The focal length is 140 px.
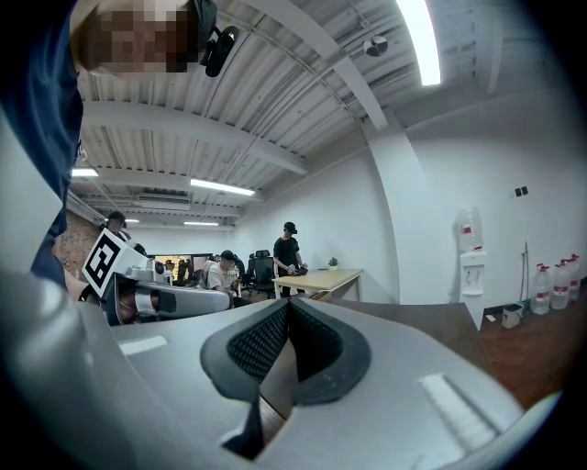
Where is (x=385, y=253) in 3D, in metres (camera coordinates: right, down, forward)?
(1.300, 0.323, 1.680)

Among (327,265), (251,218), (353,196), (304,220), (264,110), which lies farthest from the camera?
(251,218)

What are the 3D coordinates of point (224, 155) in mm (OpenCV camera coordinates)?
(-1217, -1353, 2173)

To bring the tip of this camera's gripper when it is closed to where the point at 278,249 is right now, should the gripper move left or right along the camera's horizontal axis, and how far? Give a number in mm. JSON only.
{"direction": "left", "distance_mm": 206}

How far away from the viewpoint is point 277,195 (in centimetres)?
329.9

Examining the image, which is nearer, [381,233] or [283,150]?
[381,233]

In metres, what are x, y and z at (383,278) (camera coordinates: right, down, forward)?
(1.300, 0.679, 1.678)

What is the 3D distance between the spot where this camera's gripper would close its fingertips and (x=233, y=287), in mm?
2004

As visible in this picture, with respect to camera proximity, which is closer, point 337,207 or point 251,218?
point 337,207

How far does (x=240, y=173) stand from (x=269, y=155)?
1130mm

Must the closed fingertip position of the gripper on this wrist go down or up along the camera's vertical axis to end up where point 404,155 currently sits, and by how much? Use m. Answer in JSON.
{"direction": "up", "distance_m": 0.969}

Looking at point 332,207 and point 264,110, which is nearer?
point 264,110

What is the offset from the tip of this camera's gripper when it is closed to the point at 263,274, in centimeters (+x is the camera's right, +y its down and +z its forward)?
(-60.3, 89.8, 279.7)

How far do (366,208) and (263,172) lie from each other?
88.11 inches

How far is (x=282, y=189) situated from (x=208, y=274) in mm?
2364

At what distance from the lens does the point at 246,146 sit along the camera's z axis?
1775 mm

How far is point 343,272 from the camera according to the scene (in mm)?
1908

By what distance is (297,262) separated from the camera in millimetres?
2243

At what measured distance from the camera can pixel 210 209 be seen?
4.156m

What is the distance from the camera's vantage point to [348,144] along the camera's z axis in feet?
6.445

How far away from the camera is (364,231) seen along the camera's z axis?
1907 mm

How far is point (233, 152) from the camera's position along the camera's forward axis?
2152mm

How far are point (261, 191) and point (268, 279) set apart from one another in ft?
7.683

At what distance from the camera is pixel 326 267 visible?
2385 mm

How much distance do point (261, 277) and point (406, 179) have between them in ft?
9.937

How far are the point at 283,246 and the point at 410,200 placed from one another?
72.82 inches

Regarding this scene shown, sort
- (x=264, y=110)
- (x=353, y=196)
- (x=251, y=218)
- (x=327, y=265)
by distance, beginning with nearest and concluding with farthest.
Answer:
(x=264, y=110) < (x=353, y=196) < (x=327, y=265) < (x=251, y=218)
